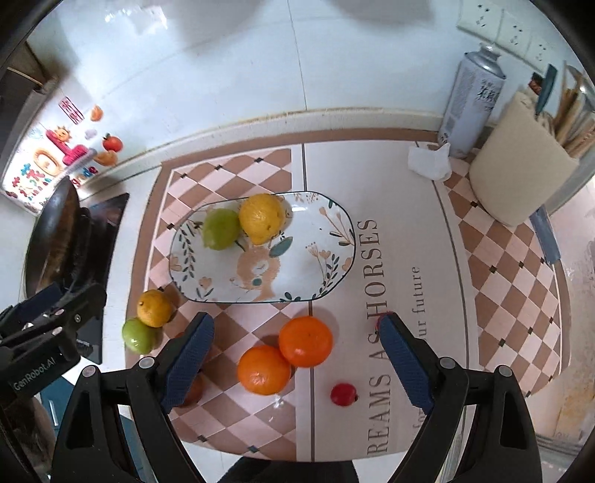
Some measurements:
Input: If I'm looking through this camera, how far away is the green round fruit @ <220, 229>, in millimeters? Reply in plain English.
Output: Along the camera's viewing axis, the green round fruit @ <220, 229> is 294 millimeters out.
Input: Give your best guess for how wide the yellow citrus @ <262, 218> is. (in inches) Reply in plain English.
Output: Edge to edge, the yellow citrus @ <262, 218> spans 2.5 inches.
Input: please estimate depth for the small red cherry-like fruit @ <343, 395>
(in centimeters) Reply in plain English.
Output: The small red cherry-like fruit @ <343, 395> lies at roughly 22.9 centimeters from the camera.
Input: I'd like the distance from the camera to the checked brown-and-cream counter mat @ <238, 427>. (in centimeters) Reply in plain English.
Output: The distance between the lens and the checked brown-and-cream counter mat @ <238, 427> is 24.5 centimeters.
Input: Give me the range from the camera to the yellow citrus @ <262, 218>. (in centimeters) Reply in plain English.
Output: From the viewpoint of this photo, the yellow citrus @ <262, 218> is 28.1 centimeters away.
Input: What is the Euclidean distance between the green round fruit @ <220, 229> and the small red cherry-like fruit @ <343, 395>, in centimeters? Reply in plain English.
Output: The straight-line distance between the green round fruit @ <220, 229> and the small red cherry-like fruit @ <343, 395> is 26.1 centimeters.
